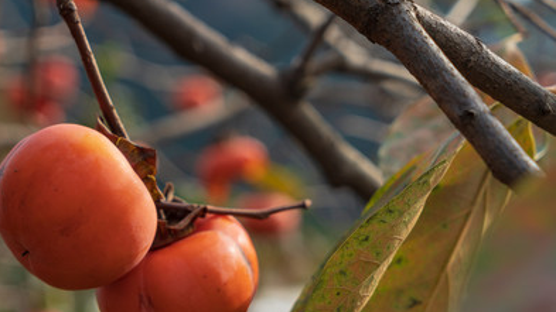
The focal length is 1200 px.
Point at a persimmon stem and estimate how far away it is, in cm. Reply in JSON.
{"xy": [229, 209], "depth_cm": 52.0}
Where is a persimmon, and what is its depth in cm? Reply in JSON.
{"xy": [72, 208], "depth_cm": 45.1}
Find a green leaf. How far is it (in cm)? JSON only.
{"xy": [415, 305], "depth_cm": 48.1}
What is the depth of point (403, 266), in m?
0.480
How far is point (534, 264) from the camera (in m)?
0.323
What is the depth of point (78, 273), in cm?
46.1
